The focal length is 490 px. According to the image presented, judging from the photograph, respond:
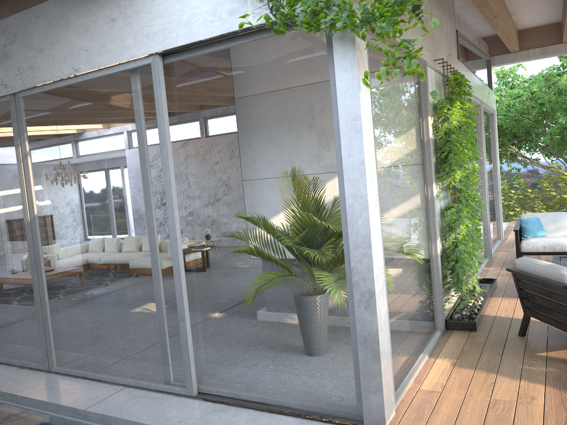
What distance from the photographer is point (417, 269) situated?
167 inches

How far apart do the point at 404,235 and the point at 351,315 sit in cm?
97

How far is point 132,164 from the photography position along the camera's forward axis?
403 cm

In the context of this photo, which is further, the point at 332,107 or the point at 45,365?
the point at 45,365

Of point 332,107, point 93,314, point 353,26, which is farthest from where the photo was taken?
point 93,314

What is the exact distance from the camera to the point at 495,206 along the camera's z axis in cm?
961

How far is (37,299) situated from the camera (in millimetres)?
4829

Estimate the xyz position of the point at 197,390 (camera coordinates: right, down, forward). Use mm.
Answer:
(-701, 1450, 4000)

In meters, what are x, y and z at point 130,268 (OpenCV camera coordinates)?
(-1.29, 0.47, 4.17)

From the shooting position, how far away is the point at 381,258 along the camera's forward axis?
3254 millimetres

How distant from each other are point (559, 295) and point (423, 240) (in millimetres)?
1159

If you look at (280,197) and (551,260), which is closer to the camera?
(280,197)

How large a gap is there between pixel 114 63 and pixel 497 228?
8217 mm

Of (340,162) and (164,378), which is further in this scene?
(164,378)

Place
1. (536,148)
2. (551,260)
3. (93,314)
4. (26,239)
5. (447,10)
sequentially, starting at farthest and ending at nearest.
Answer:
1. (536,148)
2. (551,260)
3. (447,10)
4. (26,239)
5. (93,314)

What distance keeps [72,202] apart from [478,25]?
7.33 metres

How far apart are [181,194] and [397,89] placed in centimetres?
193

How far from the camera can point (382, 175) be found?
3.54 meters

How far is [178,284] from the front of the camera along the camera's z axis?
3.91 meters

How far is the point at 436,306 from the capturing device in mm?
4803

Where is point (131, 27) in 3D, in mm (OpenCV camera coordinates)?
(-1196, -1453, 3863)

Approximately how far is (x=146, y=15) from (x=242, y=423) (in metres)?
3.12

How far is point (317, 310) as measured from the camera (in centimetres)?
344
